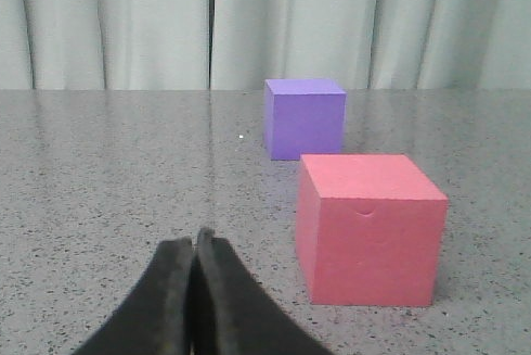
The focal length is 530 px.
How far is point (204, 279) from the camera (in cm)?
10.0
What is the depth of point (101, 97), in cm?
70.0
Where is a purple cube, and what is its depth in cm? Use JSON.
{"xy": [303, 109], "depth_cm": 45.2}
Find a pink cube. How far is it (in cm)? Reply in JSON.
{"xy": [371, 212], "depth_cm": 25.6}
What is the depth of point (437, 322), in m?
0.260
